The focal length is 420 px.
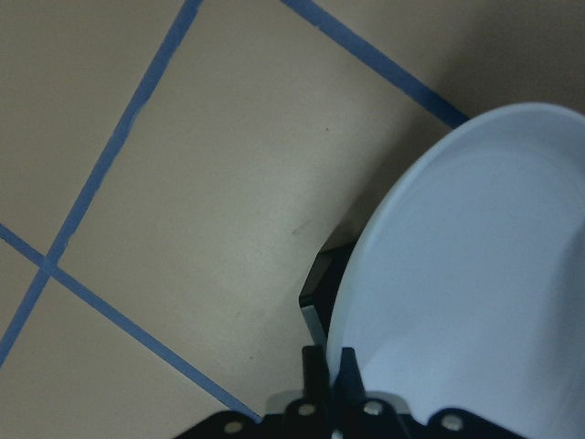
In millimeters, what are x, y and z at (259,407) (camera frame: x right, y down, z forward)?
(-25, 130, 297)

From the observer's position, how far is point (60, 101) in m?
0.27

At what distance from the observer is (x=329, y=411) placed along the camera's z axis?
11.9cm

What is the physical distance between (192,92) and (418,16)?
0.14 m

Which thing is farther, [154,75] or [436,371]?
[154,75]

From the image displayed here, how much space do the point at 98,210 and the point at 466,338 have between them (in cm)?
23.9

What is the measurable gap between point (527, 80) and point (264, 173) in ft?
0.51

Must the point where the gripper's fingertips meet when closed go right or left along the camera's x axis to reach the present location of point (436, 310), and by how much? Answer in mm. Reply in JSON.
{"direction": "right", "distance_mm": 53}

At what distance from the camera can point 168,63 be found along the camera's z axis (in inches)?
10.16

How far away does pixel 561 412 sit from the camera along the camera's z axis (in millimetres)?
222

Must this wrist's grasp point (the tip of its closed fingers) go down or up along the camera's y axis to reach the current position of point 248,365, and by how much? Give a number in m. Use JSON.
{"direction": "down", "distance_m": 0.042}

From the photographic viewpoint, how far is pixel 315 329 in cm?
19.9

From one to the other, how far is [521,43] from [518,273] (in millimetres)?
122

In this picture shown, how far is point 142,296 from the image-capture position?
29.4 cm

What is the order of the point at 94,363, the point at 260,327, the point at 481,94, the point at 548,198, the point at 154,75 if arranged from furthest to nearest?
the point at 94,363 > the point at 260,327 > the point at 154,75 > the point at 481,94 > the point at 548,198

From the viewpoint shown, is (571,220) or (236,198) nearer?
(571,220)

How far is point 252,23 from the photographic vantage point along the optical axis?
24.5 cm

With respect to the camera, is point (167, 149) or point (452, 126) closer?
point (452, 126)

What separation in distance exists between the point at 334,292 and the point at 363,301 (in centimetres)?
4.2

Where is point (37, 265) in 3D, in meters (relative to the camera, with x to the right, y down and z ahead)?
(-0.184, 0.032, 0.302)

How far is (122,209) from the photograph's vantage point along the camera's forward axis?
0.928 ft

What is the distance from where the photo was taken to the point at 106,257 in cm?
29.2

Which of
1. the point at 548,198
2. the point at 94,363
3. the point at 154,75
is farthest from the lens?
the point at 94,363

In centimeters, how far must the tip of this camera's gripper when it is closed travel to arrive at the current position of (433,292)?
6.5

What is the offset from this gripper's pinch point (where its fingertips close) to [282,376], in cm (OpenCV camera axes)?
(-2.1, 4.8, 12.9)

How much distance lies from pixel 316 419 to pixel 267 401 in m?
0.20

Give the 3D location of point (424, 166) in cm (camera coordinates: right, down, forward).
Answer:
(4.9, -2.1, 16.1)
